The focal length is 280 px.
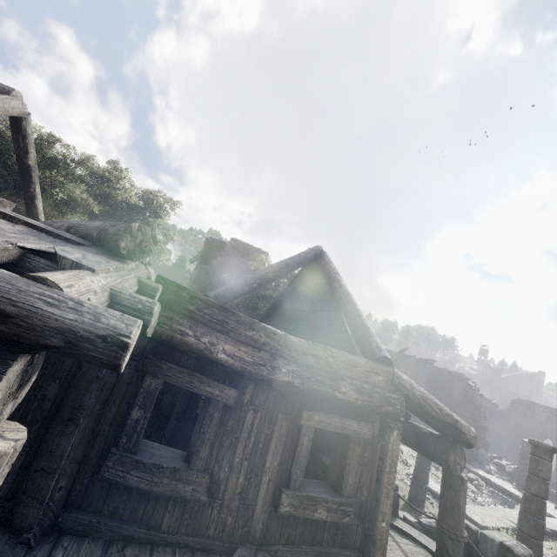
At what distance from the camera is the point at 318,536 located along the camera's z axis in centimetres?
422

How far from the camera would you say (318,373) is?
14.6ft

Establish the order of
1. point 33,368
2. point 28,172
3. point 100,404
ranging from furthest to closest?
point 28,172, point 100,404, point 33,368

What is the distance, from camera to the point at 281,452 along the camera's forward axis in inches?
164

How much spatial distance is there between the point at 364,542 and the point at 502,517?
40.5 ft

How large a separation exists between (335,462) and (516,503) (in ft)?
64.9

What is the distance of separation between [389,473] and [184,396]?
523 centimetres

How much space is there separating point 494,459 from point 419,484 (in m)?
18.4

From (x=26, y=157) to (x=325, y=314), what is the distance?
9.56 metres

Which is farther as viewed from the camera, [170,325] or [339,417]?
[339,417]

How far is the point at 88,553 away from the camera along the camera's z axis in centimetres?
303

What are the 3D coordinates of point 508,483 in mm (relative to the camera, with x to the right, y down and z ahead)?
(16415, 14615, 19859)

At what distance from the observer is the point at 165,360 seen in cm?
383

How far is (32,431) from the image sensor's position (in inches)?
125

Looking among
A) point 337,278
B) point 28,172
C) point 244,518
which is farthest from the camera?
point 28,172

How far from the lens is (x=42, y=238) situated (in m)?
2.61

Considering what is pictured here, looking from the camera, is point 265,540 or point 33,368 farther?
point 265,540

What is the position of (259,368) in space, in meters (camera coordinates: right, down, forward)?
(-0.28, 1.33, 4.11)

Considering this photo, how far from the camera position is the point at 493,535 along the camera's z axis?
20.4 ft

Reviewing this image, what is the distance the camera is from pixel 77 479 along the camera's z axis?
3.31 metres

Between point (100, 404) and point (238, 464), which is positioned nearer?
point (100, 404)

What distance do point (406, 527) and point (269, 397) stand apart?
5.30 m

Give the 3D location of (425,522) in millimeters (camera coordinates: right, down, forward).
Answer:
(3910, 6509, 7426)
